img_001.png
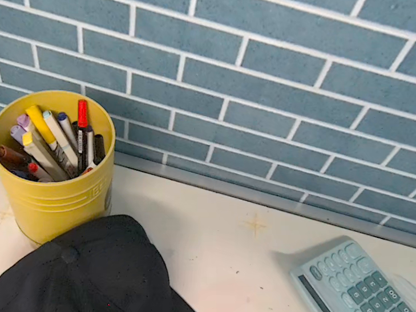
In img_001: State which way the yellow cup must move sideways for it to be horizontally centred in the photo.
right
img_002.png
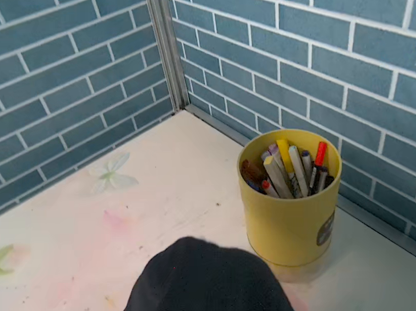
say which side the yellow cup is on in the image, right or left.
right
